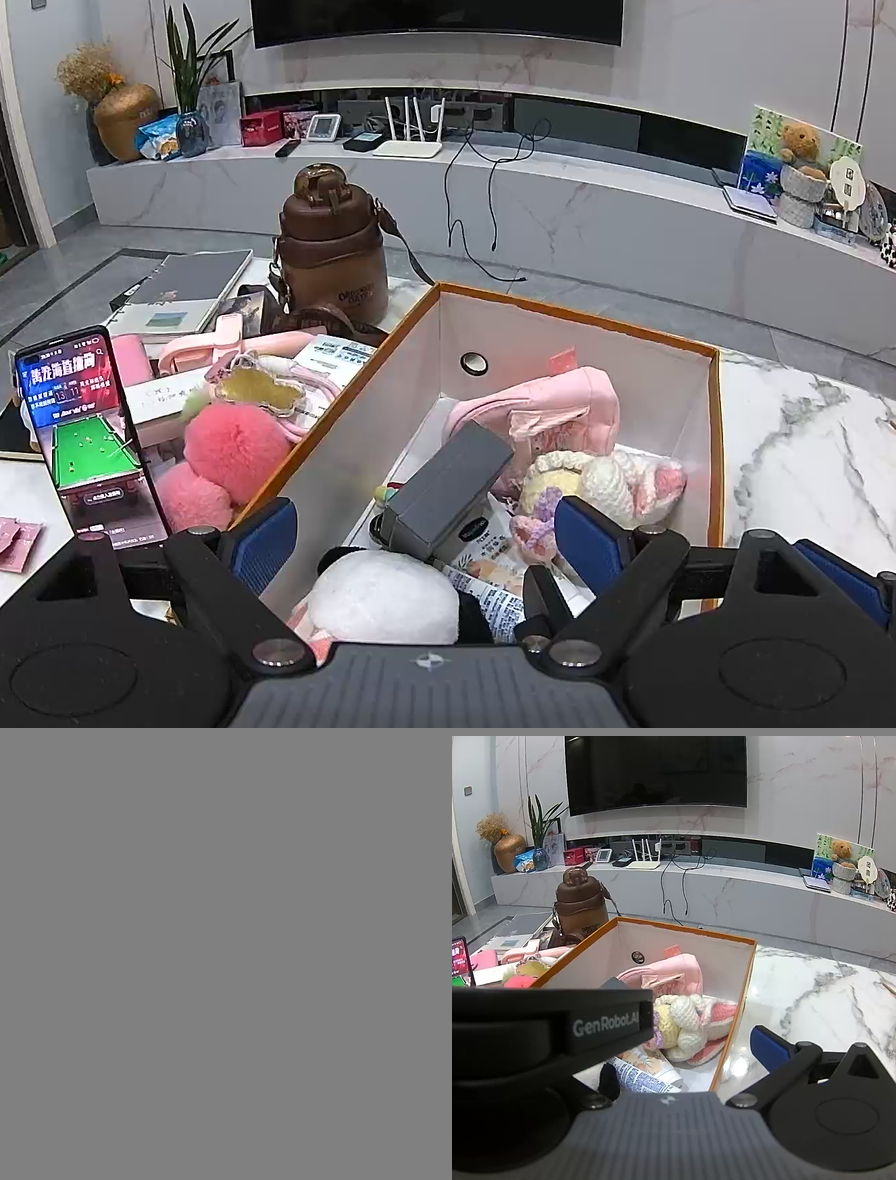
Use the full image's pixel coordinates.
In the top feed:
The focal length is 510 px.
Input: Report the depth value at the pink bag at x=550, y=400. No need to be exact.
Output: From where the picture was taken, the pink bag at x=550, y=400 is about 13in away.
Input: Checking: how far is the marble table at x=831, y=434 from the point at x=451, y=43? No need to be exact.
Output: The vector from the marble table at x=831, y=434 to the point at x=451, y=43 has a length of 58in.
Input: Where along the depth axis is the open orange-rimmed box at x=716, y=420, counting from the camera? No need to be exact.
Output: The camera sees the open orange-rimmed box at x=716, y=420 at a depth of 11in.
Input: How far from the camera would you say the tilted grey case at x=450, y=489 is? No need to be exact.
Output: The tilted grey case at x=450, y=489 is at a depth of 10in.
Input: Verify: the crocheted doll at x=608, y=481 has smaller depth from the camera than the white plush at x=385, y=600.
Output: no
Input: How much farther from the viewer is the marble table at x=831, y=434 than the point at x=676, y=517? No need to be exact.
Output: The range offset of the marble table at x=831, y=434 beyond the point at x=676, y=517 is 4in.
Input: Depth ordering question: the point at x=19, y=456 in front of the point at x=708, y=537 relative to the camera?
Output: no
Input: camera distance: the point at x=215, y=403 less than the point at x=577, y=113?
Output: yes
